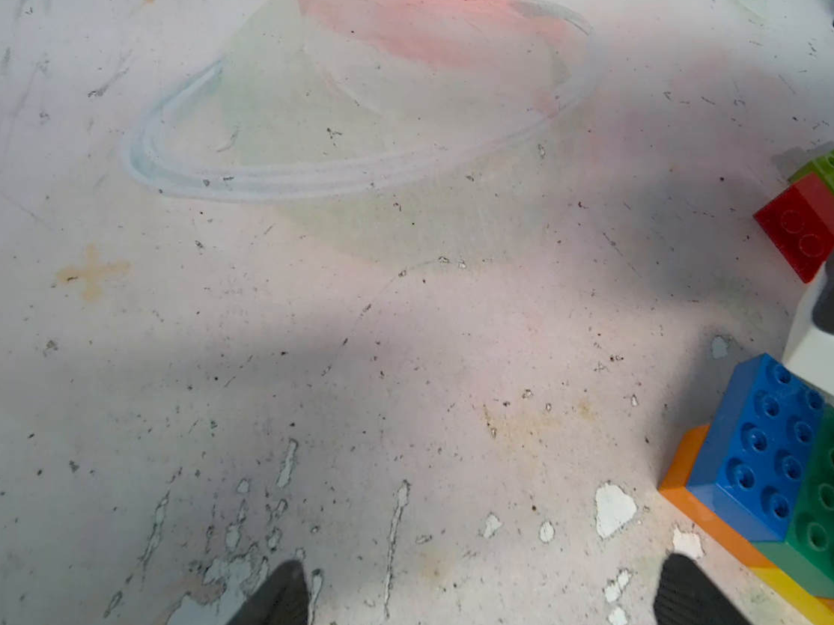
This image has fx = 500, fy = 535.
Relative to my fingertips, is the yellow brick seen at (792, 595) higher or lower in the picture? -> lower
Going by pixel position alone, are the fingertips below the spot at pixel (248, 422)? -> yes
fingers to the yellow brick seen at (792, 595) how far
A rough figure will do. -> 19cm
